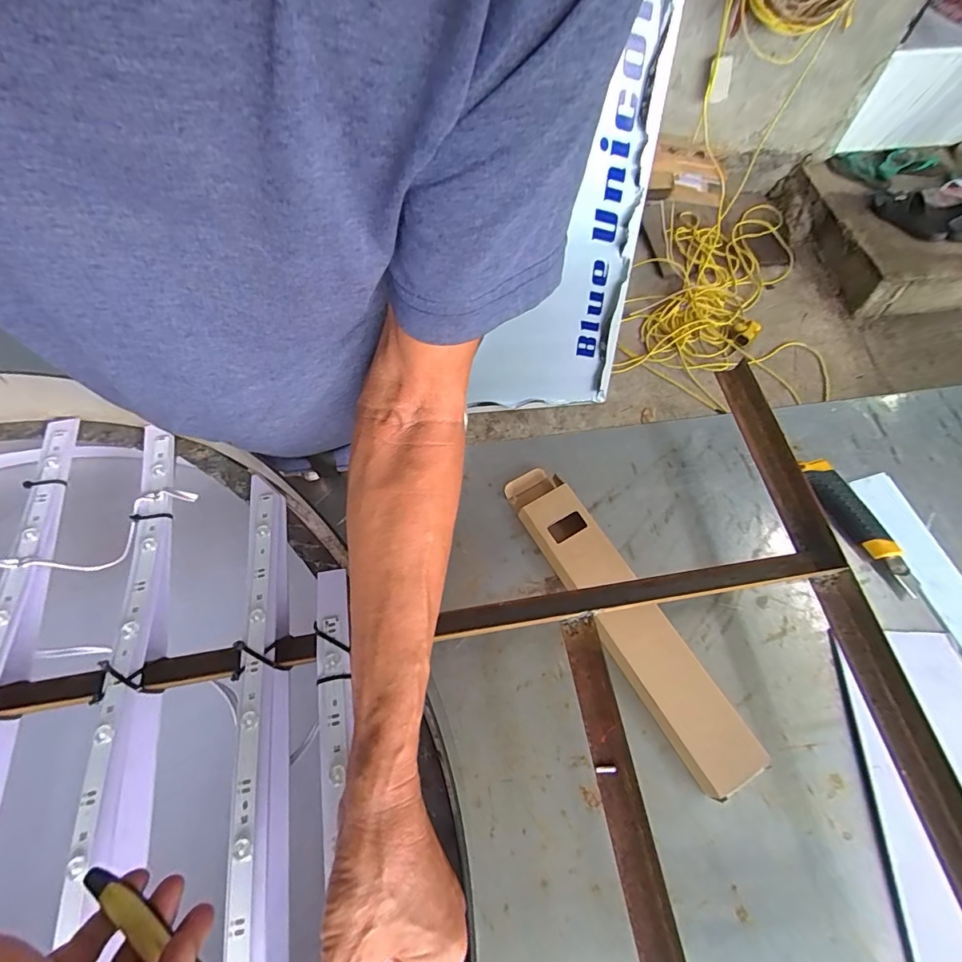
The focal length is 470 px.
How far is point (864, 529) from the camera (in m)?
0.51
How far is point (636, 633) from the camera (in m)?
0.46
